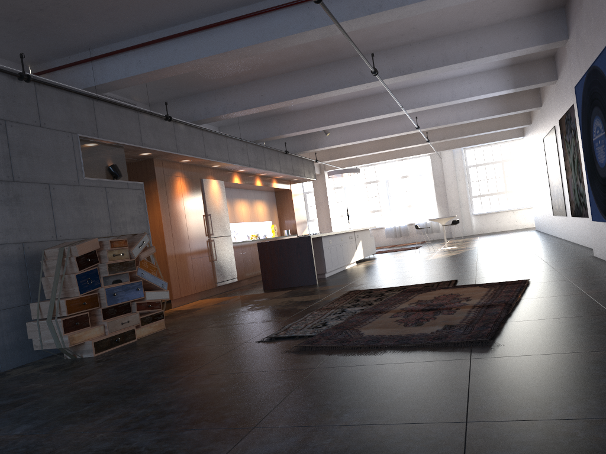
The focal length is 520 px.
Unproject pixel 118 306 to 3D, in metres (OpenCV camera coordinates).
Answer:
(-2.47, 0.81, 6.24)

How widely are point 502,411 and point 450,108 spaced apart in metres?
12.9

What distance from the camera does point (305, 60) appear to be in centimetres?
903

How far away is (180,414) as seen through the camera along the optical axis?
3198 millimetres

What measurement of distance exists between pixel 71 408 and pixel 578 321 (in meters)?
3.86

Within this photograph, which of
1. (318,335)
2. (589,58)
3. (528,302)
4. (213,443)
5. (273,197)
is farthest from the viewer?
(273,197)

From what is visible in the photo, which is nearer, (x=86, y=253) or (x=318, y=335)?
(x=318, y=335)

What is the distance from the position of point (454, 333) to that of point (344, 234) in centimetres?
904

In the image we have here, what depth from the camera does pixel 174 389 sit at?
12.4 ft

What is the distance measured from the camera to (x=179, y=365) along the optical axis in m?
4.58

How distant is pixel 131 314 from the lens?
6.36 m

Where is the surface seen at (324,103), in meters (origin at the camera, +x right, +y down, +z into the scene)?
(-0.02, -3.15, 12.19)

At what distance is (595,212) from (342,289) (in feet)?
13.4

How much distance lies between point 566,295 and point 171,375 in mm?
3896

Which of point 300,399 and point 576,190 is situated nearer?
point 300,399

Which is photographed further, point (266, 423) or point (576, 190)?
point (576, 190)

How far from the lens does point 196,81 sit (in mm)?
9336

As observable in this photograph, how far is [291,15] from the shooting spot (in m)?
6.49

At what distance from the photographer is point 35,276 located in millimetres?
6009

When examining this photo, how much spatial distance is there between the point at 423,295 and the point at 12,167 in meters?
5.00

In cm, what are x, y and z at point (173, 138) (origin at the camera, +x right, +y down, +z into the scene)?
(-266, -176, 916)

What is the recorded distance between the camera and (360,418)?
8.87ft

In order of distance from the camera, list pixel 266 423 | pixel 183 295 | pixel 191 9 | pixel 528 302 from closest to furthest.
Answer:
pixel 266 423
pixel 528 302
pixel 191 9
pixel 183 295
